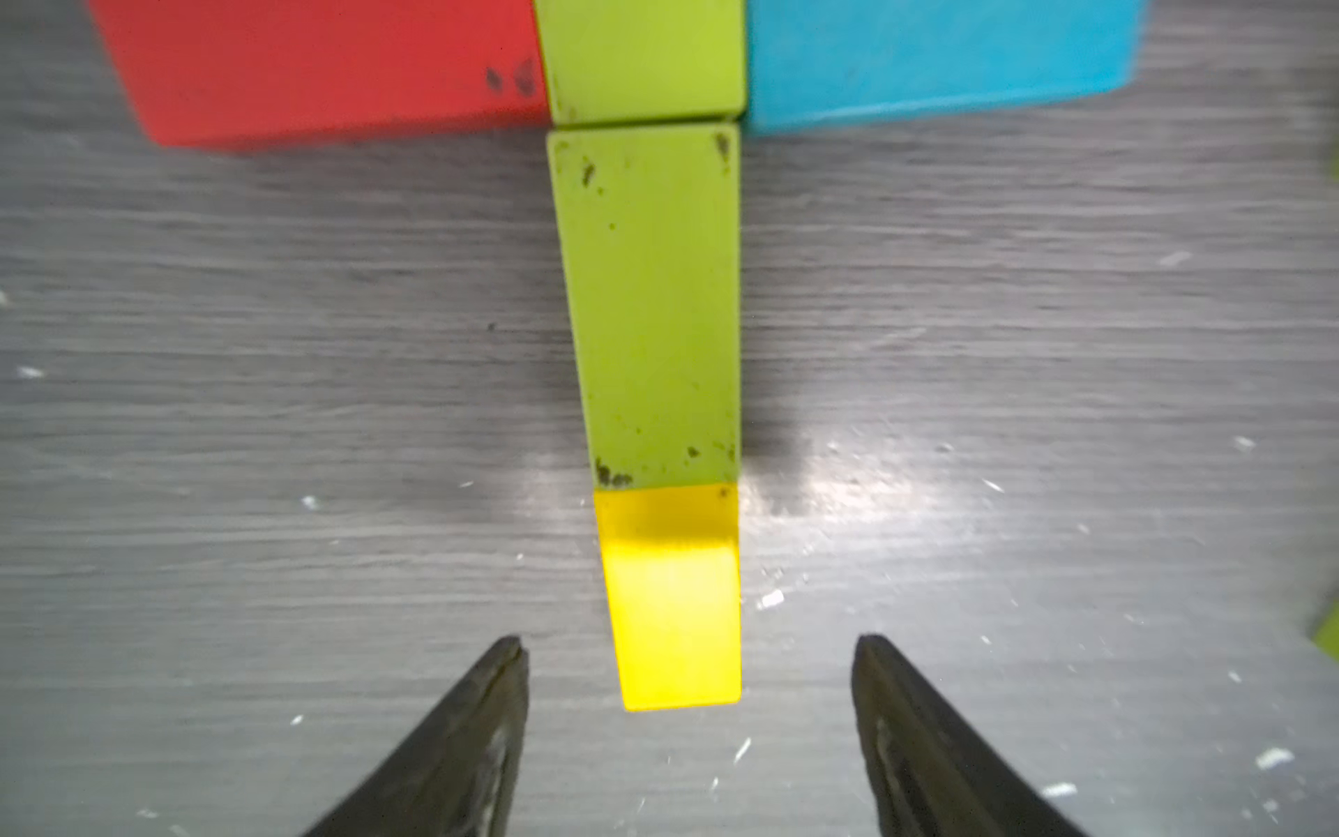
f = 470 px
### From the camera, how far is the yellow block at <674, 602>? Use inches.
Roughly 4.1 inches

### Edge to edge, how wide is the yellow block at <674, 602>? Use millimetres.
Roughly 29 millimetres

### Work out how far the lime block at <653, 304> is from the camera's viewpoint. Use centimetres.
Roughly 8.2 centimetres

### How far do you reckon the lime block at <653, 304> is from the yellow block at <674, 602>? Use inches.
Roughly 2.4 inches

